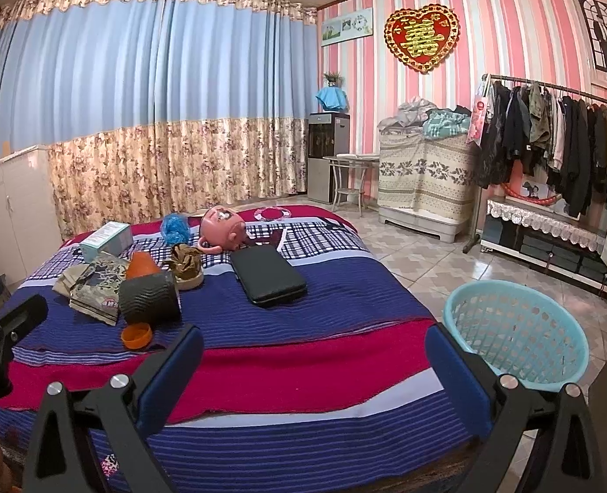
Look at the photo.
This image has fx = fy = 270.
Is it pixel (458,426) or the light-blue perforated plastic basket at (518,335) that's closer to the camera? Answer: The closer one is pixel (458,426).
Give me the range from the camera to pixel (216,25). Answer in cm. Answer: Roughly 193cm.
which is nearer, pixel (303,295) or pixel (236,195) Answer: Pixel (303,295) is in front.
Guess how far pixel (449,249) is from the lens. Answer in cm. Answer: It's 175cm away.
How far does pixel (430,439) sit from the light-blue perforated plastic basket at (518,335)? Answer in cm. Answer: Close to 34cm.
